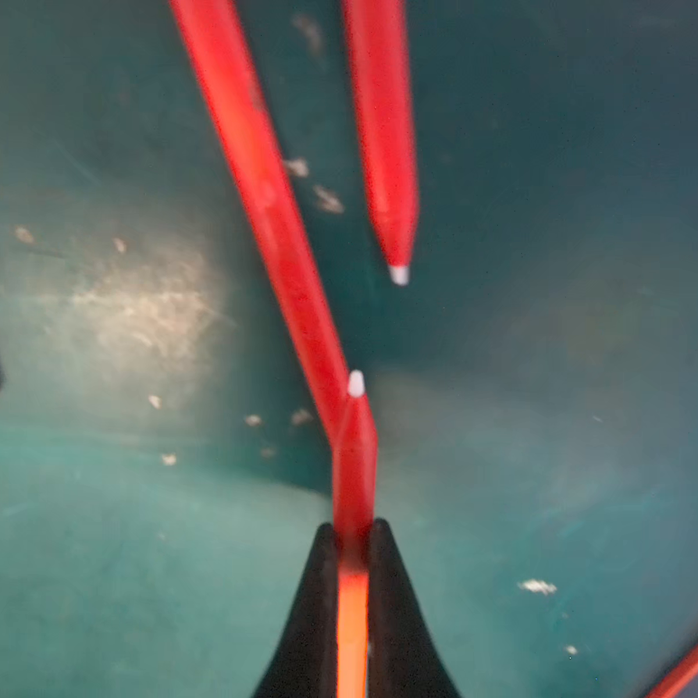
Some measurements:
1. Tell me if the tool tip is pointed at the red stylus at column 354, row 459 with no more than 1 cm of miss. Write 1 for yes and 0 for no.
0
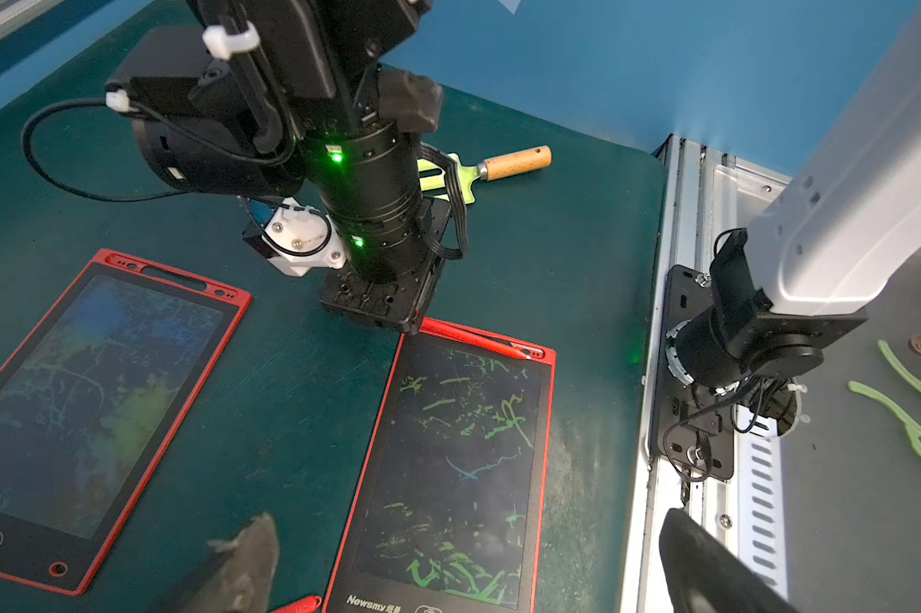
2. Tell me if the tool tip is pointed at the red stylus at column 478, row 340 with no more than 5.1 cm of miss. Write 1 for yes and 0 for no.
0
